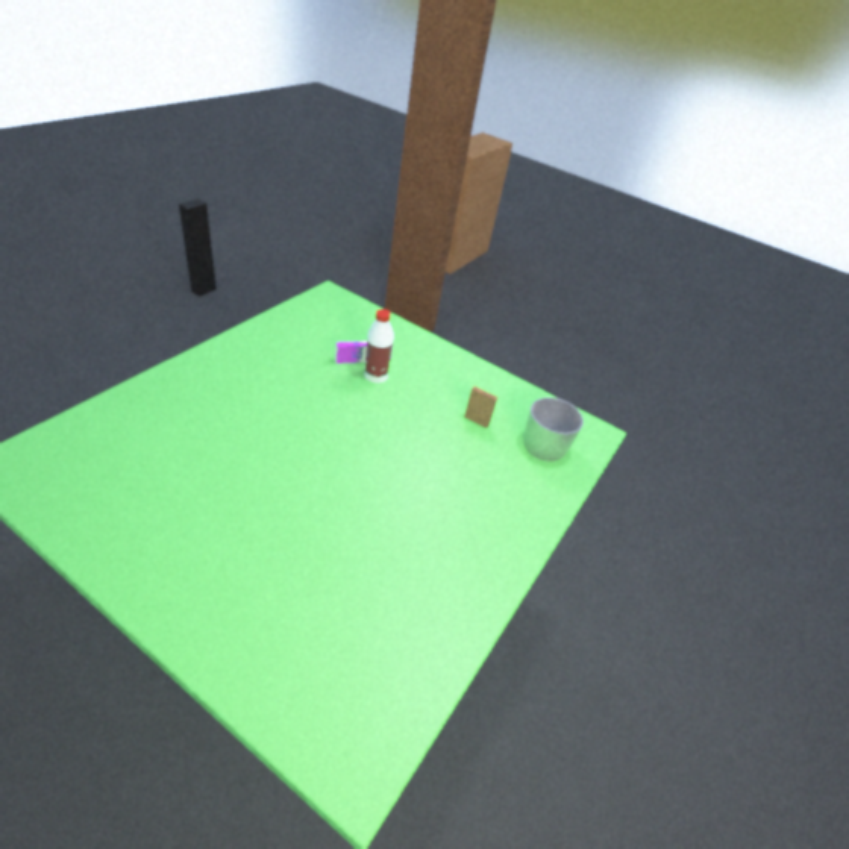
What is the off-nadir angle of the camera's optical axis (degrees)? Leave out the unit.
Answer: 48
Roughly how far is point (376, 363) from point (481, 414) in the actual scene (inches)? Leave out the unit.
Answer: 10
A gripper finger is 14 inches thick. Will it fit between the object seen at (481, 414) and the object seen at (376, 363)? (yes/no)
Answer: No.
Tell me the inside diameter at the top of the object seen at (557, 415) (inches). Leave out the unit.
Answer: 4
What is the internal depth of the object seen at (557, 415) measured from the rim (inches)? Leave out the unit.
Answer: 3
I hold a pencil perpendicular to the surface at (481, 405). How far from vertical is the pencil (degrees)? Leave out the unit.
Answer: 90
